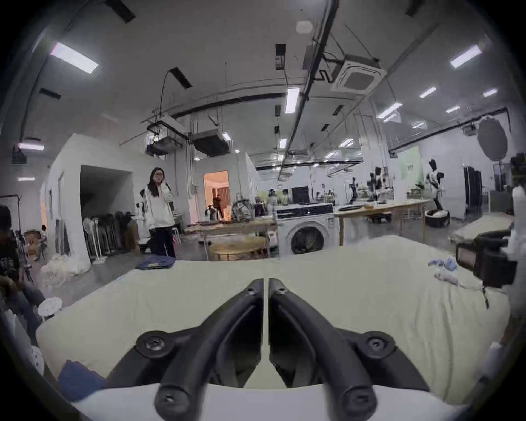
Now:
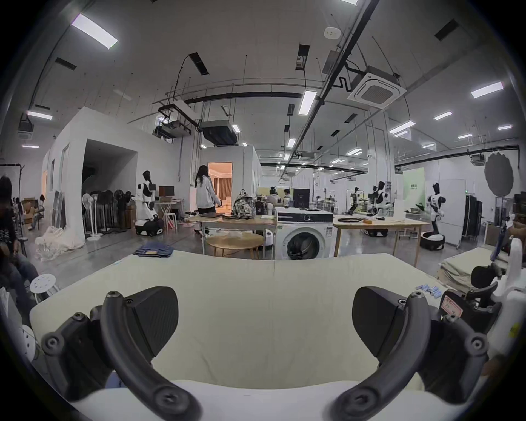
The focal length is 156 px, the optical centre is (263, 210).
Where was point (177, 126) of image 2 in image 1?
[167, 142]
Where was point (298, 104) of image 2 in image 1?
[283, 103]
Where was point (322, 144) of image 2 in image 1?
[314, 140]
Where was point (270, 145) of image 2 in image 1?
[262, 148]
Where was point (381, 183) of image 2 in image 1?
[378, 169]
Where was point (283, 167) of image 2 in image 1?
[278, 168]
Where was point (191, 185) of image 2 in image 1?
[189, 197]
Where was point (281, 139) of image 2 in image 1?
[272, 141]
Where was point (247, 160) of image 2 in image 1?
[241, 166]
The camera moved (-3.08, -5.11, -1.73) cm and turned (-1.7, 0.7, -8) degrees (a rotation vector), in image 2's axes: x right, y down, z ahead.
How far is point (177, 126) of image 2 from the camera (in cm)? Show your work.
Match in image 1: (167, 142)
Lens distortion: too large to triangulate
Estimated depth ≈ 441.1 cm
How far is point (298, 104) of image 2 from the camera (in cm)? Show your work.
Match in image 1: (283, 103)
Lens distortion: too large to triangulate
Estimated depth ≈ 595.2 cm
